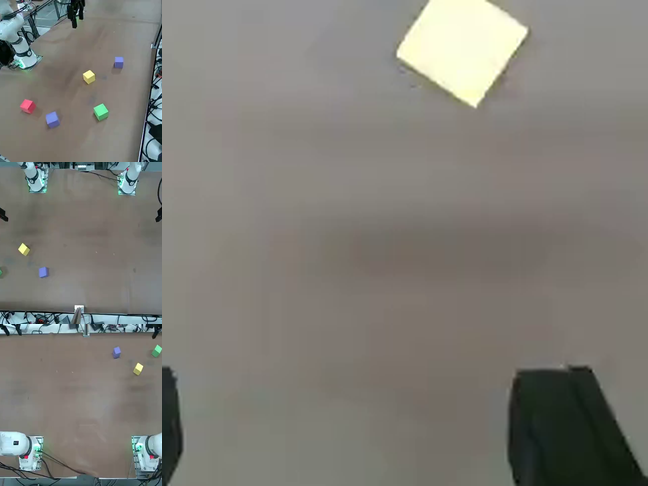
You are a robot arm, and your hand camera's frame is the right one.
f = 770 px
Input: need width of the yellow cube @ <463, 42>
A) 13.9 centimeters
B) 6.4 centimeters
C) 30.3 centimeters
D) 65.8 centimeters
Output: B
Input: Depth reading at the yellow cube @ <463, 42>?
A) 84.5 centimeters
B) 48.5 centimeters
Output: B
